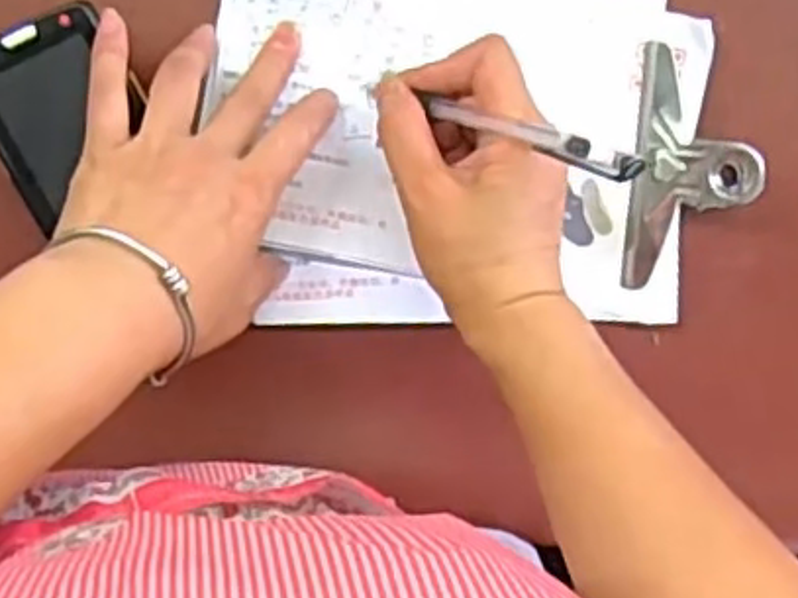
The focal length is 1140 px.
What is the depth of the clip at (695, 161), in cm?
54.8
